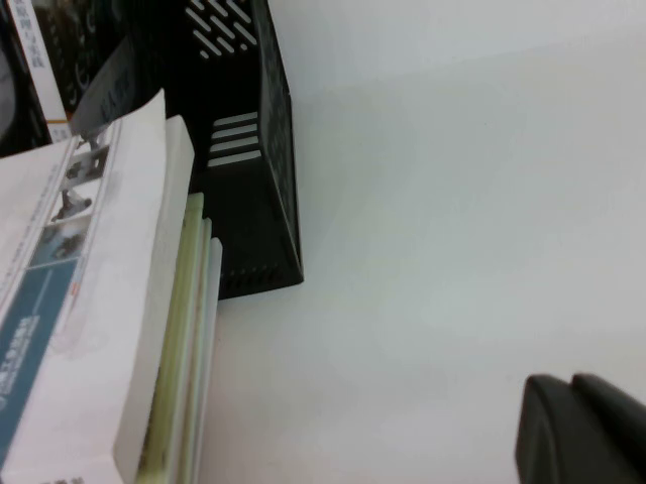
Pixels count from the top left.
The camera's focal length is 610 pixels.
Q: Depth of pixel (354,83) from the viewer, in inches? Tell me briefly.
A: The distance between the lens and pixel (354,83) is 22.9 inches.
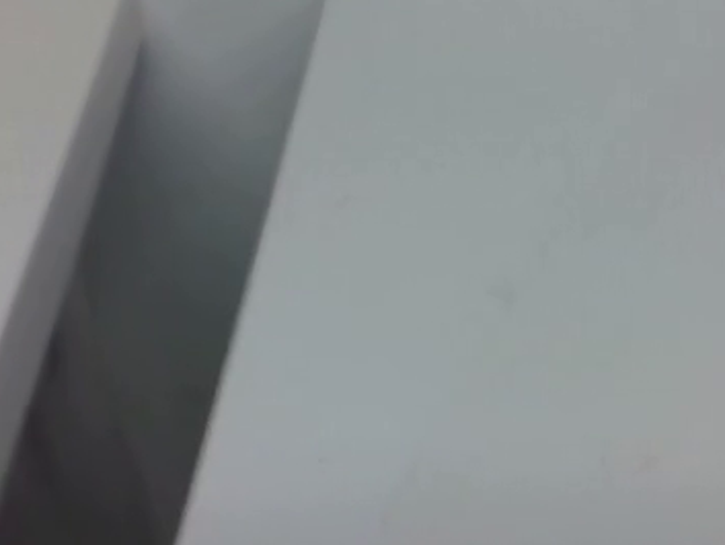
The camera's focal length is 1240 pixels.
Q: Depth of pixel (339,377) from the viewer, in inches? Tell me briefly.
A: The distance between the lens and pixel (339,377) is 15.5 inches.
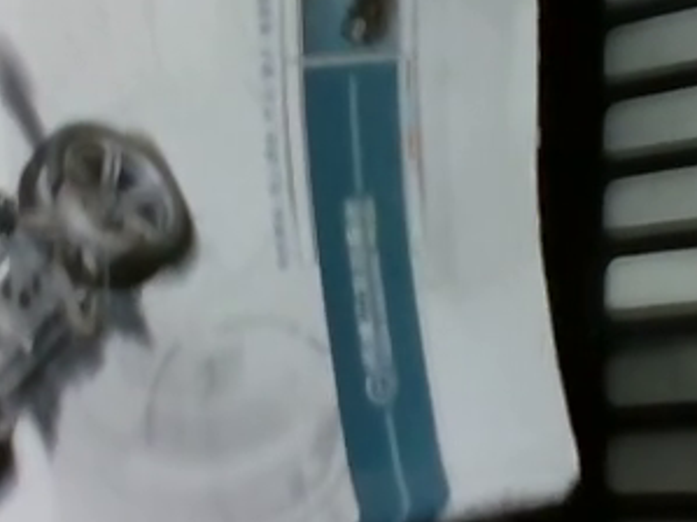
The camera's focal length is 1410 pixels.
Q: Depth of pixel (259,61) from the viewer, in inches? Tell me briefly.
A: The distance between the lens and pixel (259,61) is 11.0 inches.
